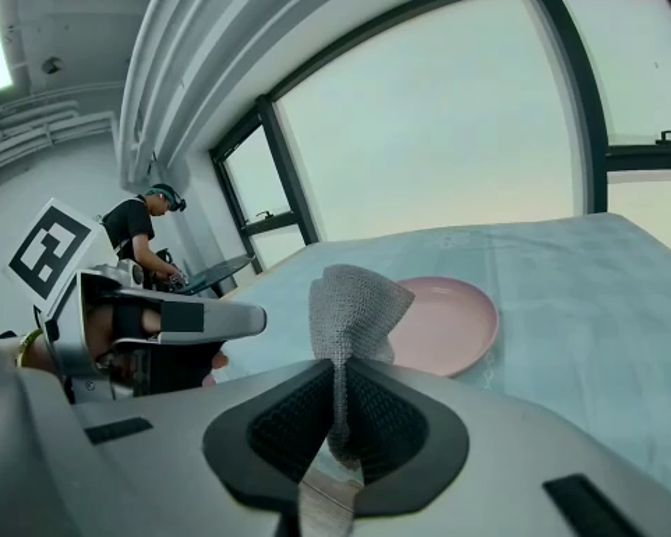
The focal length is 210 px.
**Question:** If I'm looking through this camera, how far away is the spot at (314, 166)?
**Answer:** 1289mm, roughly.

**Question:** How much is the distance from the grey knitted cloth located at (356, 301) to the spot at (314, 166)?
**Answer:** I get 1366mm.

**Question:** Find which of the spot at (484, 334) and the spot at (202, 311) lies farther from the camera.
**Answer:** Probably the spot at (484, 334).

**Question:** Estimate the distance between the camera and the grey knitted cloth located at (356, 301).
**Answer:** Maybe 116mm.

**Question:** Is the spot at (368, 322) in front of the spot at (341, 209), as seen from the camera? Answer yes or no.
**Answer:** yes

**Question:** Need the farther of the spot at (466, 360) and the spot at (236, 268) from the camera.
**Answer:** The spot at (236, 268), by depth.

